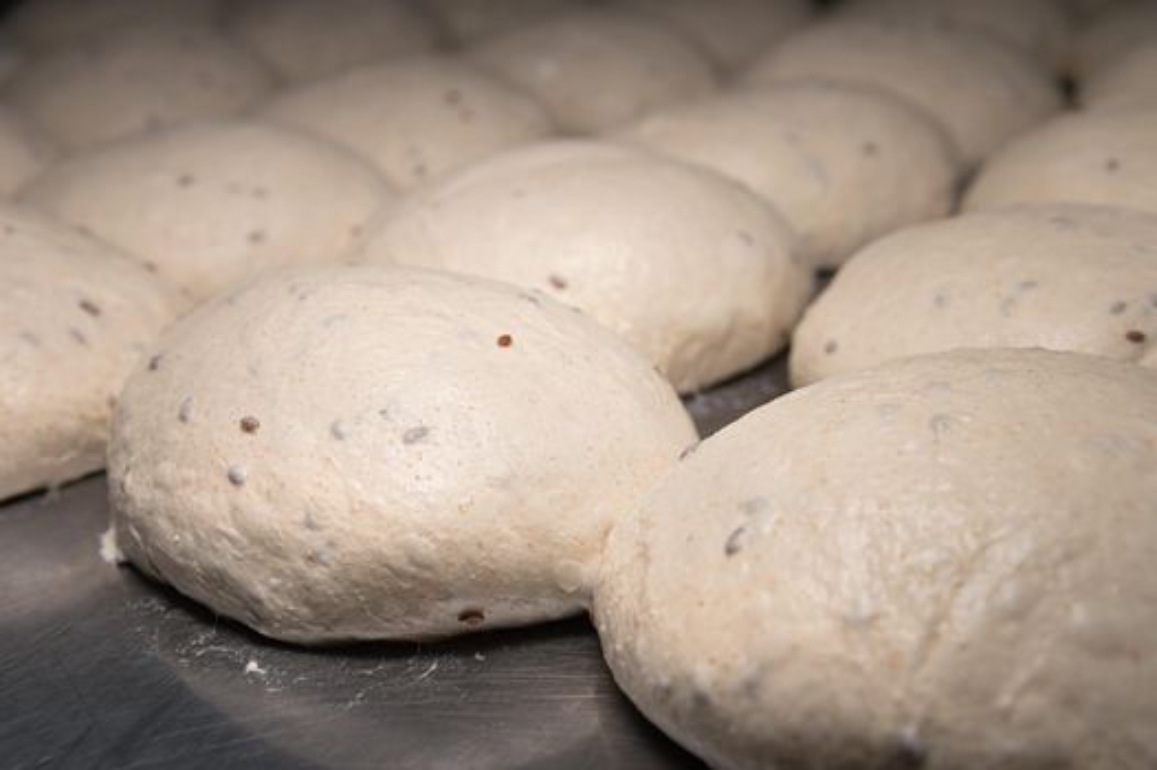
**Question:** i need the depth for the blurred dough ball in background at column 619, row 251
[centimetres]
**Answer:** 40.1 cm

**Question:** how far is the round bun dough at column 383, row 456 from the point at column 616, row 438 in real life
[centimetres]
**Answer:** 4.3 cm

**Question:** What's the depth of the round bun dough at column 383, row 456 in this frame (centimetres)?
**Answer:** 33.0 cm

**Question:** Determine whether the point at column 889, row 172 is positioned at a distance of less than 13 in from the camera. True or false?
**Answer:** False

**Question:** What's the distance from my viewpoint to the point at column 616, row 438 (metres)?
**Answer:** 0.342 m

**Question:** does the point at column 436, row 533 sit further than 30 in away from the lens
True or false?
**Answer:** False

